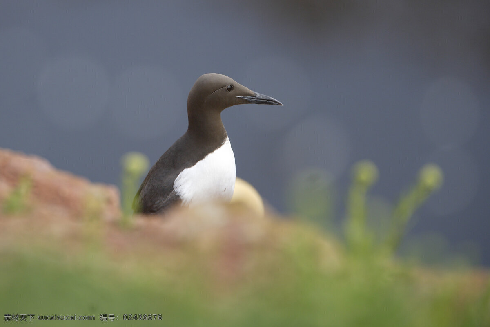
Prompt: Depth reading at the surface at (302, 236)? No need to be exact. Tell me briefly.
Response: From where the picture was taken, the surface at (302, 236) is about 47cm away.

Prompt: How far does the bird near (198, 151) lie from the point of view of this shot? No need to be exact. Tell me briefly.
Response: The distance from the camera to the bird near (198, 151) is 80cm.

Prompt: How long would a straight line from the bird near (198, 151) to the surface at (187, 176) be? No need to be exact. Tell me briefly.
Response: A straight line from the bird near (198, 151) to the surface at (187, 176) would be 3cm long.

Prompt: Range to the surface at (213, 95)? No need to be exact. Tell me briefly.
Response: The distance between the lens and the surface at (213, 95) is 80cm.

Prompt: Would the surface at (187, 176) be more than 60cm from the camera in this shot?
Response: yes

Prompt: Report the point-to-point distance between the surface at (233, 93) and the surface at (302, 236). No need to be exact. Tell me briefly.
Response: Measured point to point, the surface at (233, 93) and the surface at (302, 236) are 36cm apart.

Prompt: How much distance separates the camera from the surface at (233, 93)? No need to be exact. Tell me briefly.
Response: The depth of the surface at (233, 93) is 80cm.

